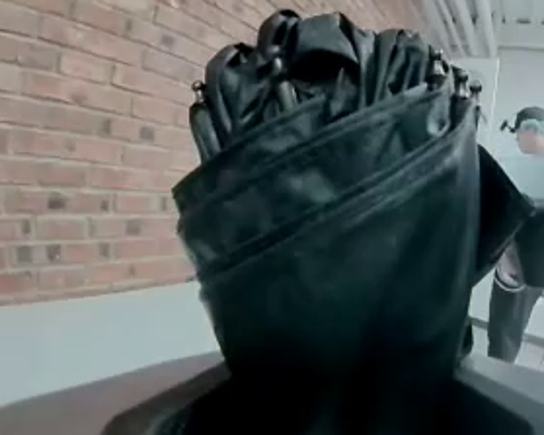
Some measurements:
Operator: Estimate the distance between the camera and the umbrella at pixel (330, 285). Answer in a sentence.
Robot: The camera is 6.8 centimetres from the umbrella at pixel (330, 285).
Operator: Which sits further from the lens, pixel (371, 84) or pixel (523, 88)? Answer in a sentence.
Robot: Pixel (523, 88) is deeper.
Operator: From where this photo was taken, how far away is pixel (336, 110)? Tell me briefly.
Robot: Estimated at 7.1 centimetres.
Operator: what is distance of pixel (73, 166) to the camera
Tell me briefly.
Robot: Close to 59.4 centimetres.
